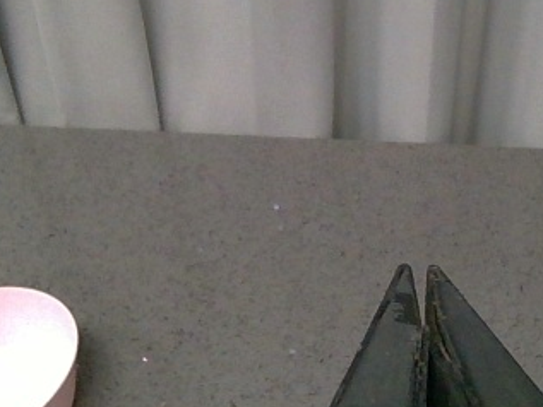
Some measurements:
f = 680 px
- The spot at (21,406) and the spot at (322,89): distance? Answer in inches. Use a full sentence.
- Between the spot at (21,406) and the spot at (322,89), the distance is 15.0 inches.
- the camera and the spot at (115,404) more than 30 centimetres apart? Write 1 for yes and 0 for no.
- 1
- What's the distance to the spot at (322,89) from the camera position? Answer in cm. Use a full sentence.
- The camera is separated from the spot at (322,89) by 66.8 centimetres.
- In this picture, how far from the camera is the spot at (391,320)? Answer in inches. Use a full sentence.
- The estimated depth of the spot at (391,320) from the camera is 3.4 inches.
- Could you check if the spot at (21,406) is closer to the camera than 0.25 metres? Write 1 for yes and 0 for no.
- 0
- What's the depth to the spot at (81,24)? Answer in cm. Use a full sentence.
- The spot at (81,24) sits 63.3 centimetres from the camera.
